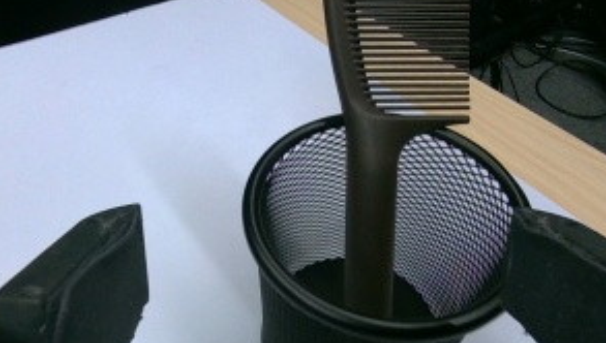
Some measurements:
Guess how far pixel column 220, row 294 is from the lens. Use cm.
22.4
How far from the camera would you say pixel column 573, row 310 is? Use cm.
7.7
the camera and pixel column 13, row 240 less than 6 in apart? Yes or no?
No.
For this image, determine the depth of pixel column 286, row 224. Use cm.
18.4
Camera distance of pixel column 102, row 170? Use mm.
284
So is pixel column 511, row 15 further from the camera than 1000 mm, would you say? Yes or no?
Yes.
